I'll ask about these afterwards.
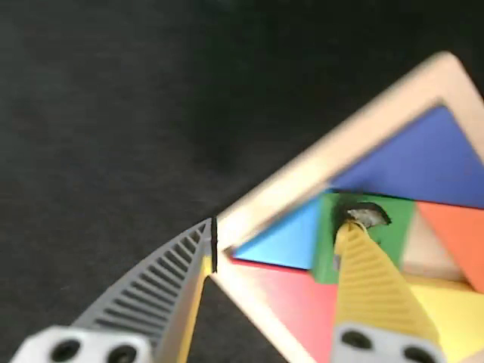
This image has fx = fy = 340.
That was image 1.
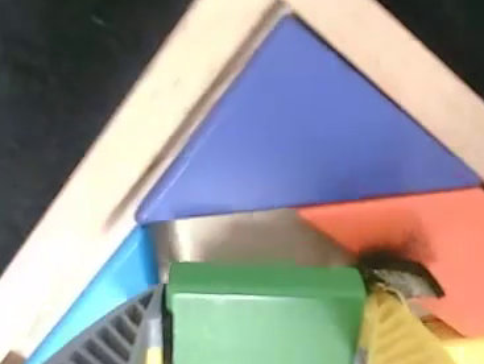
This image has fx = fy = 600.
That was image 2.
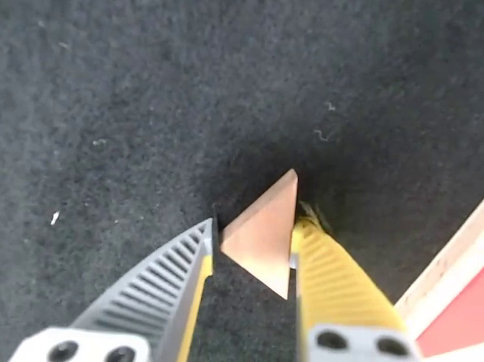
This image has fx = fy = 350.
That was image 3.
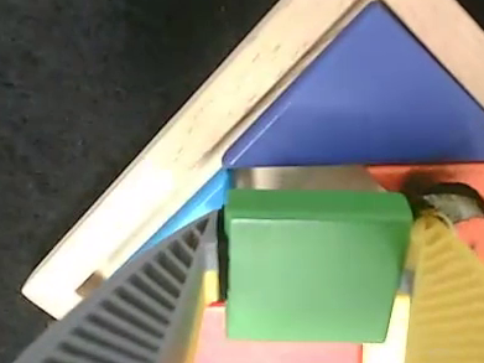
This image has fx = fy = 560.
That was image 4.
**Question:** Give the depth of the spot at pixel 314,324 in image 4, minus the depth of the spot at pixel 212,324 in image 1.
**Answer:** -0.039m.

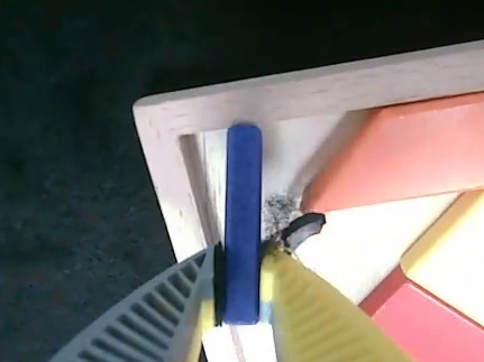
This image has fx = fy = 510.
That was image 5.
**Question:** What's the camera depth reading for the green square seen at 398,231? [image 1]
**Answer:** About 0.130m.

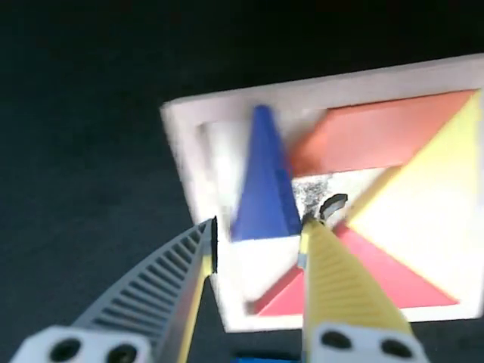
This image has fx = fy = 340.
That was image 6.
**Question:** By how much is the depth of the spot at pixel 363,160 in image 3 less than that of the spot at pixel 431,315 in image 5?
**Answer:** 0.041m.

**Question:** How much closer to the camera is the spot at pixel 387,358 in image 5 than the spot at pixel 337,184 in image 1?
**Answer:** 0.037m.

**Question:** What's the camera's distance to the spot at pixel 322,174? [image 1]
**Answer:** About 0.125m.

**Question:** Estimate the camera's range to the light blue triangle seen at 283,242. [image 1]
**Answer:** About 0.137m.

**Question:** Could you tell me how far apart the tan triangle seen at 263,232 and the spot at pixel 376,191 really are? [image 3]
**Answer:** About 0.039m.

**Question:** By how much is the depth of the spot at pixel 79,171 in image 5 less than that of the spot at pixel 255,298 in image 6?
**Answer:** 0.030m.

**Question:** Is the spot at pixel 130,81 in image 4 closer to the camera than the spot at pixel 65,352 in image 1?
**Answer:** No.

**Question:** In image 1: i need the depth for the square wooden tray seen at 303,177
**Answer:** About 0.125m.

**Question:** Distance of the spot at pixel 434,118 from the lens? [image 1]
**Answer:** About 0.114m.

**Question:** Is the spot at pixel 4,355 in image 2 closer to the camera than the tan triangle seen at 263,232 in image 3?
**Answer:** No.

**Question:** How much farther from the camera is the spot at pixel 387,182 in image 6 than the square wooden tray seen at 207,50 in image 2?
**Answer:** 0.037m.

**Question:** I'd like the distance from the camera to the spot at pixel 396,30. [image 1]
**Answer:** About 0.111m.

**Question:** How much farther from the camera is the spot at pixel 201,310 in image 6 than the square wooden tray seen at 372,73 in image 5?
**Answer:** 0.065m.

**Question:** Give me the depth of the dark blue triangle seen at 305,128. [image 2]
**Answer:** About 0.107m.

